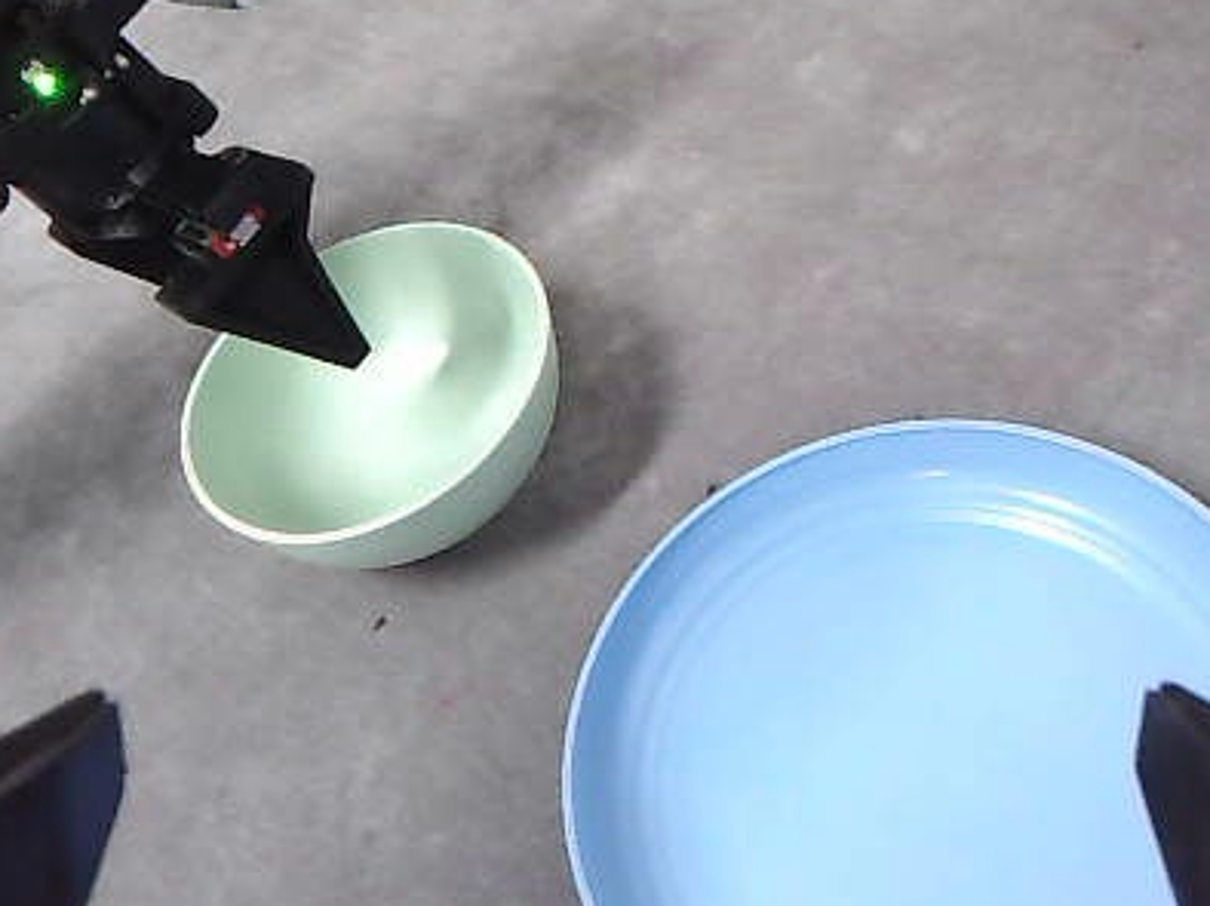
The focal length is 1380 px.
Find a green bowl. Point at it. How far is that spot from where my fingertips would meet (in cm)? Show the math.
Where the fingertips would meet: at (640, 733), depth ~ 12.3 cm
Green bowl: at (376, 465), depth ~ 50.8 cm
Forward = object depth - fingertip depth = 50.8 - 12.3 = 38.5 cm
Right of the fingertips ~ -9.4 cm
Down from the fingertips ~ -0.6 cm
Distance = sqrt(forward**2 + right**2 + down**2) = sqrt(38.5**2 + (-9.4)**2 + (-0.6)**2) = 39.6 cm
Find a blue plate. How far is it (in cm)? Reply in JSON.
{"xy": [867, 867], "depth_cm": 36.7}
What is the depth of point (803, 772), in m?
0.387
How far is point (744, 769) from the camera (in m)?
0.392
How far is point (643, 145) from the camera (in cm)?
57.2
